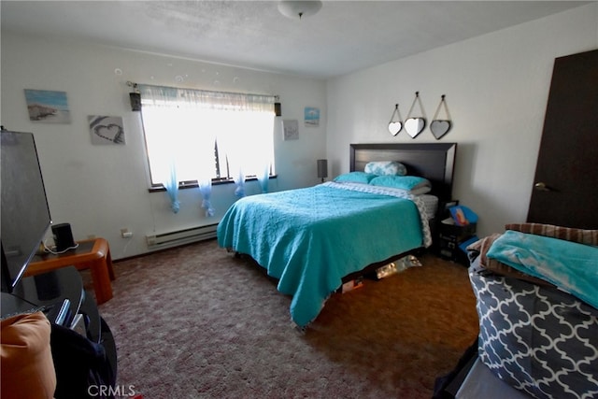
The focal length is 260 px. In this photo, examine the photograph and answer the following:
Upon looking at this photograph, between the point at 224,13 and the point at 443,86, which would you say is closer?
the point at 224,13

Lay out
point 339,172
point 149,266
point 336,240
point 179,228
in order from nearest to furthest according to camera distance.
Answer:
point 336,240 < point 149,266 < point 179,228 < point 339,172

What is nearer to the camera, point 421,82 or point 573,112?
point 573,112

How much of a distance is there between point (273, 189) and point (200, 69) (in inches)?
74.4

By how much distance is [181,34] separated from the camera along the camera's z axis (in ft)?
8.04

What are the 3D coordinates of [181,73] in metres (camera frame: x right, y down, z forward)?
(-1.41, -1.52, 3.14)

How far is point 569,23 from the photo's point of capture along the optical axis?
6.98 ft

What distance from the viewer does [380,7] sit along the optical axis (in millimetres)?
2016

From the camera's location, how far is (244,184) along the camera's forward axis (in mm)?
3758

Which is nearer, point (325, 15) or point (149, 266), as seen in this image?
point (325, 15)

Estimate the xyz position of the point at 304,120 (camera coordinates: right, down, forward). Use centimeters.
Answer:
(8, -130, 428)

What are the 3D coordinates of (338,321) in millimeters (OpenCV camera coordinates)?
(292, 901, 1918)

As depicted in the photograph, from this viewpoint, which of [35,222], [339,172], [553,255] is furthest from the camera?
[339,172]

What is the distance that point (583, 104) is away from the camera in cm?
208

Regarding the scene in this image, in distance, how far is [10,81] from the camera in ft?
7.75

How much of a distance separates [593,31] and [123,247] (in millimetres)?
4854

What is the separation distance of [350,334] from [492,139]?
241 cm

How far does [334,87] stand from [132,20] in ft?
9.68

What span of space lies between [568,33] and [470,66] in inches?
28.8

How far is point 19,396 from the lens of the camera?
0.56 metres

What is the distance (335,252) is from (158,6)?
2.27m

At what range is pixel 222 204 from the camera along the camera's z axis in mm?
3721

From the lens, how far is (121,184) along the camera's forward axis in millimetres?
2982
